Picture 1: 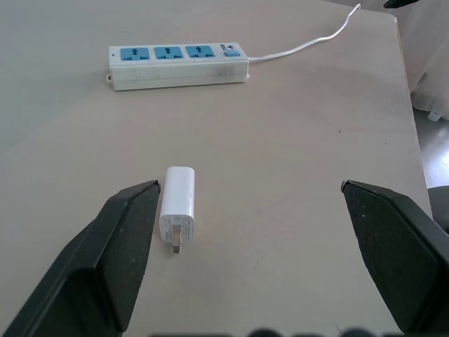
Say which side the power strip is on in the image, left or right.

left

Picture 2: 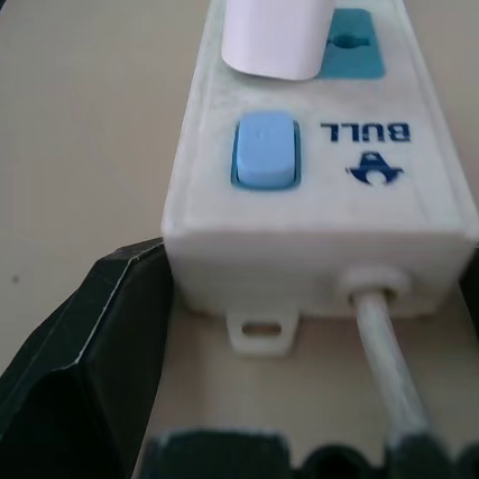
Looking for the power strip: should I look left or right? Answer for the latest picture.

right

